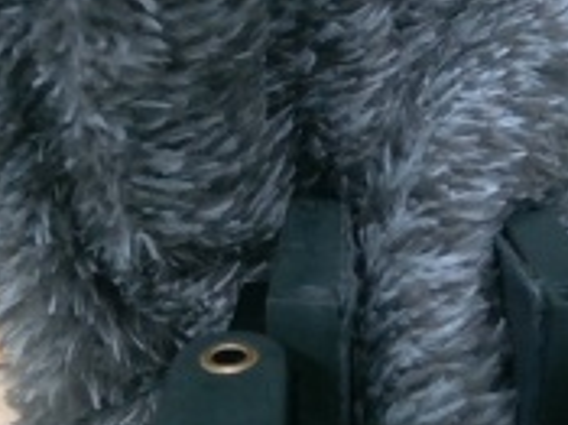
Query: How far into the scene is the surface at column 92, row 254, counting from the camera? No need to be exact. Spell it out.
Result: ten centimetres
Query: Say the depth of the surface at column 446, row 154. No need to be exact. Spell it out.
Result: nine centimetres
Query: Judging from the image, how far is the surface at column 92, row 254 from the surface at column 446, row 154? No need to be exact. Spell it out.
Result: five centimetres
Query: For this image, determine the depth of the grey cloth at column 316, row 56. No need to be exact. Spell it out.
Result: nine centimetres
